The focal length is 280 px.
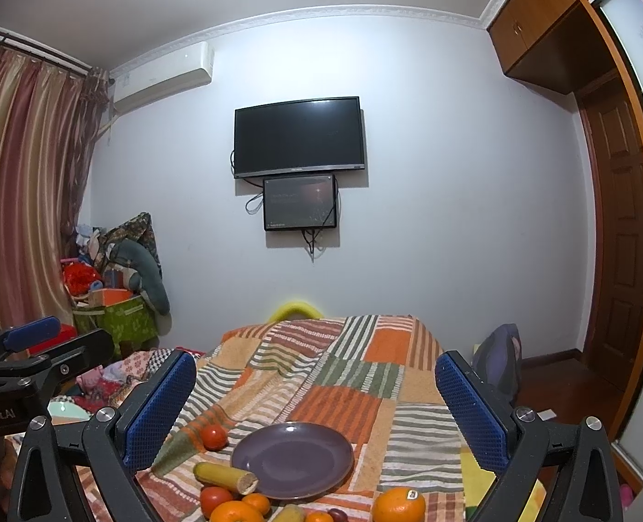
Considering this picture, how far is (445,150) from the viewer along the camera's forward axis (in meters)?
1.435

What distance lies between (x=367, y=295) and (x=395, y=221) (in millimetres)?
434

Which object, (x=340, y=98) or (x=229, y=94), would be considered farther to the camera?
(x=229, y=94)

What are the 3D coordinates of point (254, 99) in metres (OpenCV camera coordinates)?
(-0.403, -0.996, 1.507)

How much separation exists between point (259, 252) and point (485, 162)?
4.706ft

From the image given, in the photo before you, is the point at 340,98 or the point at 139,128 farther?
the point at 139,128

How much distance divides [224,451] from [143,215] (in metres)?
1.634

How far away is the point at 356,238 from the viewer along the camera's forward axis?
1531mm

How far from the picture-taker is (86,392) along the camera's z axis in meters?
0.726

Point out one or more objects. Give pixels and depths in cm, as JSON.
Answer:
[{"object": "purple plate", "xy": [293, 458], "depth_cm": 37.4}]

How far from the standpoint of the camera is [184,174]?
62.53 inches

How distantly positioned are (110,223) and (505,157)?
2722 mm

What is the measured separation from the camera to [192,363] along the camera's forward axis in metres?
0.102

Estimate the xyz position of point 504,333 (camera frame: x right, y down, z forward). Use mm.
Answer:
(1009, 385, 1293)

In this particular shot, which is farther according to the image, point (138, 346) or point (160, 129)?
point (160, 129)

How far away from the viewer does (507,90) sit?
1.340 metres

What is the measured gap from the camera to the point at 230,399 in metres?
0.532

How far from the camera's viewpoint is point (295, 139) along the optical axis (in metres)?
1.441
